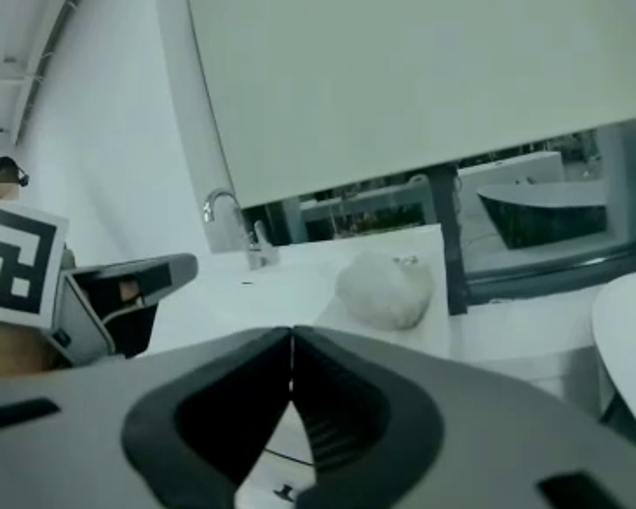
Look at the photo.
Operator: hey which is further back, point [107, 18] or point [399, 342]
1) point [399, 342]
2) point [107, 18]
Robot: 2
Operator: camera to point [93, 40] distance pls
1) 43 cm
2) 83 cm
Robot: 2
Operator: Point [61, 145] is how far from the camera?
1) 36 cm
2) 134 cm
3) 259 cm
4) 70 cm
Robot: 2
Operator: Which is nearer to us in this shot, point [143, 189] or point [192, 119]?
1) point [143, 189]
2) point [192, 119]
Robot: 2
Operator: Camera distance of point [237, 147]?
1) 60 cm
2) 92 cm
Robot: 2
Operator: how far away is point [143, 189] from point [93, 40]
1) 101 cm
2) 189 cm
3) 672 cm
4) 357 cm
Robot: 1
